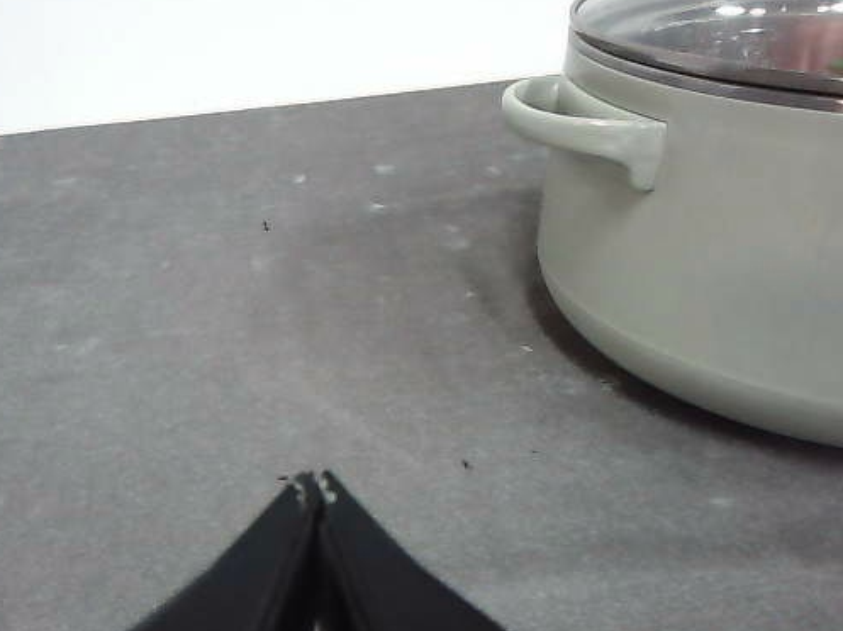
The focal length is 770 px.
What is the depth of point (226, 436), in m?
0.333
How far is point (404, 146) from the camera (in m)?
0.625
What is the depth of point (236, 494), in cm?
30.3
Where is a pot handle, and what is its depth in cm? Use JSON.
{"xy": [619, 136], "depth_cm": 26.6}
